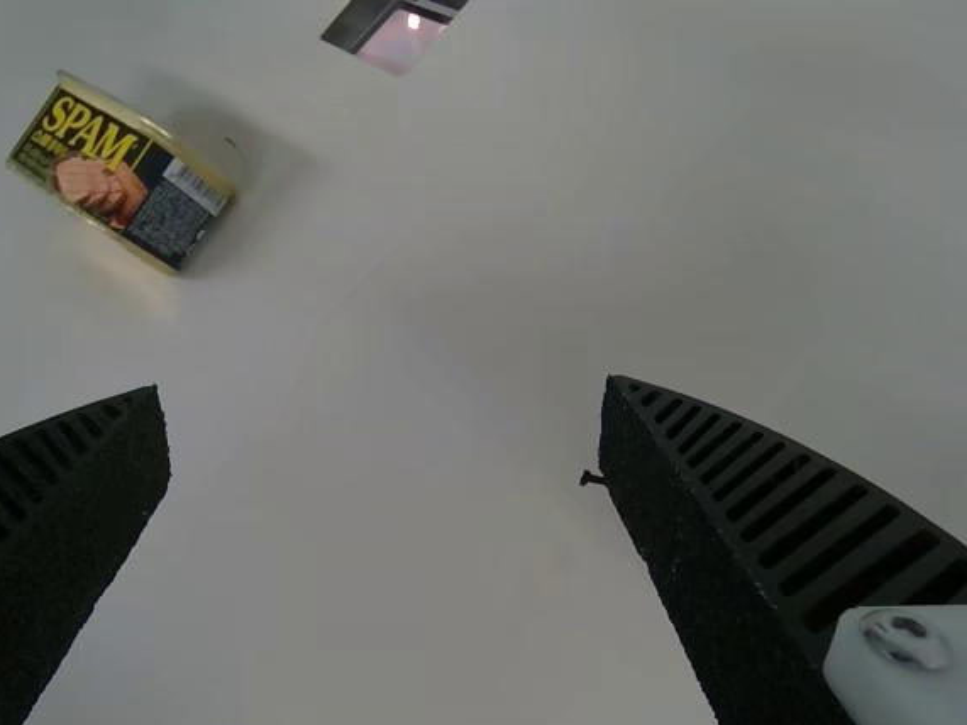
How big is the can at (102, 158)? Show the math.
Physical size ≈ 9.3 cm
Edge pixels: (38, 115), (208, 230)
Size in pixels = √((208 − 38)² + (230 − 115)²) = 205 px
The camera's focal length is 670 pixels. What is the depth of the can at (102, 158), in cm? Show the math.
Distance from the camera = focal length × physical size ÷ size in pixels = 670 × 9.3 ÷ 205 = 30.4 cm
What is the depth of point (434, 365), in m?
0.255
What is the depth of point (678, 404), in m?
0.107
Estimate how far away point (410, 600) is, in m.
0.229
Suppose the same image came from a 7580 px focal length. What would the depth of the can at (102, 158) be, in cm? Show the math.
Distance from the camera = focal length × physical size ÷ size in pixels = 7580 × 9.3 ÷ 205 = 343.9 cm
